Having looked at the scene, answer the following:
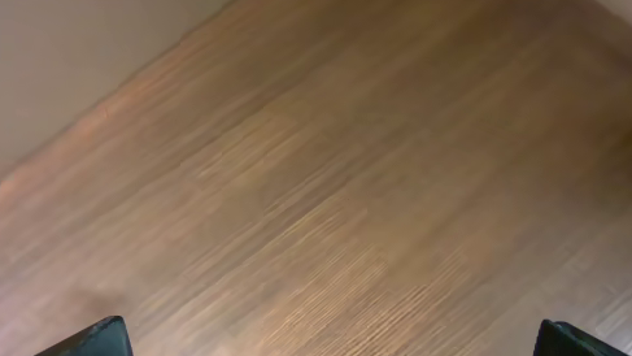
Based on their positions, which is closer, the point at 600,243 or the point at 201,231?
the point at 600,243

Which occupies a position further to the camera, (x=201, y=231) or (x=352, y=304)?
(x=201, y=231)

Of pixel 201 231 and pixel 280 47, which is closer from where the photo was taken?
pixel 201 231

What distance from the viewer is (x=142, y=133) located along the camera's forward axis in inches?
17.89

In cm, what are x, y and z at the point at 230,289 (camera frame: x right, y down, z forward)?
(-7.7, 10.1, 38.5)

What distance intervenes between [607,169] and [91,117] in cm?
52.1

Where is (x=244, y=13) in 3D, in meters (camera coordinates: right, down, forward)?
(-0.080, -0.186, 0.485)

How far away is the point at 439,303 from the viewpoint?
0.350 meters

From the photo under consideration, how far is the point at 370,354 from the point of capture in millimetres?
347

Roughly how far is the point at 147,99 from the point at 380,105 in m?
0.252

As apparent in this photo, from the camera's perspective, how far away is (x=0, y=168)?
0.455m

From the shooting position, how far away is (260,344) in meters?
0.365

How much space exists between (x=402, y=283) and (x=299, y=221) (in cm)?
11.0

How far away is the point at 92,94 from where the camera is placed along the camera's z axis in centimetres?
46.0

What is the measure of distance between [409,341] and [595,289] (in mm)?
160

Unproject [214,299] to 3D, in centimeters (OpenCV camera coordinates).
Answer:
(-9.1, 11.0, 38.4)

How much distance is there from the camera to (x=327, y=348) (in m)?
0.354

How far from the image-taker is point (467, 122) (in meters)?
0.398

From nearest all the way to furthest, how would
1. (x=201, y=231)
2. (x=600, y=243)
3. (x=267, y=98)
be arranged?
(x=600, y=243) → (x=201, y=231) → (x=267, y=98)

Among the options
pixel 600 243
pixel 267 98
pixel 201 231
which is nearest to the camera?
pixel 600 243

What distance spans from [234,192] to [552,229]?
0.293 metres

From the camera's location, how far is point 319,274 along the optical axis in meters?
0.375

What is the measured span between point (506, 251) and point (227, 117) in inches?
11.79
